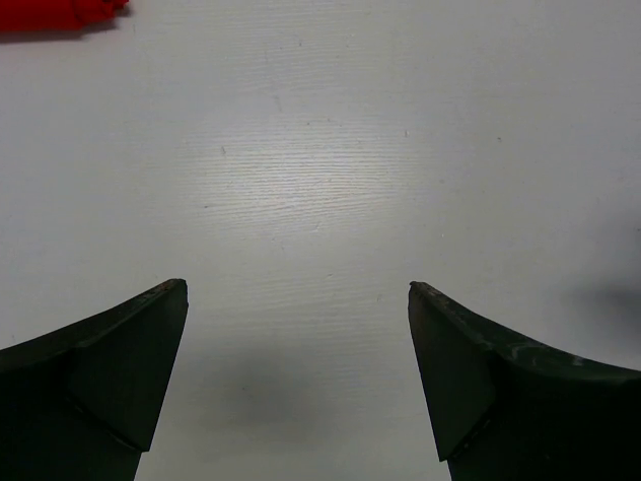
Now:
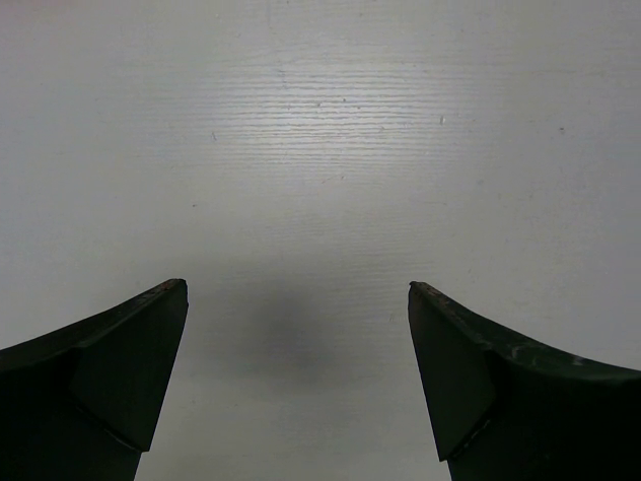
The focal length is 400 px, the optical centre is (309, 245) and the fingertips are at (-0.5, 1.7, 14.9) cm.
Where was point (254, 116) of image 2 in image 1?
[256, 133]
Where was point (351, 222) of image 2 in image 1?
[339, 217]
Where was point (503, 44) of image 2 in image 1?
[448, 76]
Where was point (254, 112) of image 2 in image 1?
[256, 130]
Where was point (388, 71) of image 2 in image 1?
[362, 97]
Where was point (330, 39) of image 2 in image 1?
[315, 74]
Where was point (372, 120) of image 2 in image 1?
[351, 134]
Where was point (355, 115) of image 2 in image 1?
[337, 131]
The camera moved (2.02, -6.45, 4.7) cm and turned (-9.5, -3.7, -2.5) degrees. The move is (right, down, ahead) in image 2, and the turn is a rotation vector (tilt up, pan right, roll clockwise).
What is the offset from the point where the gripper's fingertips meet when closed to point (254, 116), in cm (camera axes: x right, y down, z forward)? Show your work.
Same point in image 1: (256, 133)
Lens distortion: small
With the camera's turn undone = (256, 133) rotated by (9.5, 3.7, 2.5) degrees = (286, 56)
Disparity in y = 56 - 116 = -60 px
Pixels from centre = 56 - 245 = -189 px
Depth = (focal length * move down - pixels from centre * move ahead) / disparity = (400 * (-6.45) - (-189) * 4.7) / (-60) = (-2580 - (-888.3)) / (-60) = -1691.7 / (-60) = 28.2 cm
Right of the camera = (x - centre x) * depth / focal length = (254 - 309) * 28.2 / 400 = -3.9 cm
Down from the camera = (y - centre y) * depth / focal length = (116 - 245) * 28.2 / 400 = -9.1 cm
From the fingertips = (right, down, depth) - fingertips = (-3.9, -9.1, 28.2) - (-0.5, 1.7, 14.9) = (-3.4, -10.8, 13.3) cm
Would closing now pinch that exact spot? no
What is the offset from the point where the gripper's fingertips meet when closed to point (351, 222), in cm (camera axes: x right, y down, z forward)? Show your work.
Same point in image 1: (339, 217)
Lens distortion: small
With the camera's turn undone = (339, 217) rotated by (9.5, 3.7, 2.5) degrees = (369, 150)
Disparity in y = 150 - 222 = -72 px
Pixels from centre = 150 - 245 = -95 px
Depth = (focal length * move down - pixels from centre * move ahead) / disparity = (400 * (-6.45) - (-95) * 4.7) / (-72) = (-2580 - (-446.5)) / (-72) = -2133.5 / (-72) = 29.6 cm
Right of the camera = (x - centre x) * depth / focal length = (351 - 309) * 29.6 / 400 = 3.1 cm
Down from the camera = (y - centre y) * depth / focal length = (222 - 245) * 29.6 / 400 = -1.7 cm
From the fingertips = (right, down, depth) - fingertips = (3.1, -1.7, 29.6) - (-0.5, 1.7, 14.9) = (3.6, -3.4, 14.7) cm
Would closing now pinch that exact spot? no
